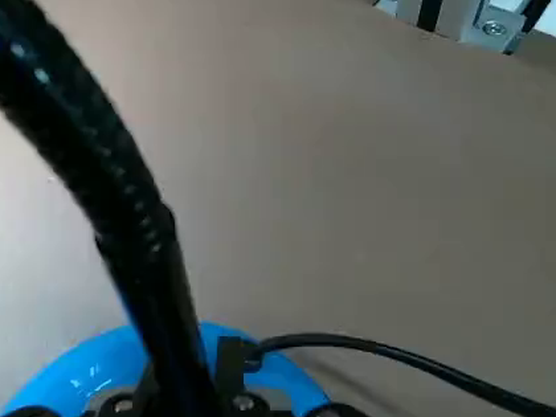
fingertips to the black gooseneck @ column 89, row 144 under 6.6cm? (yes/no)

no

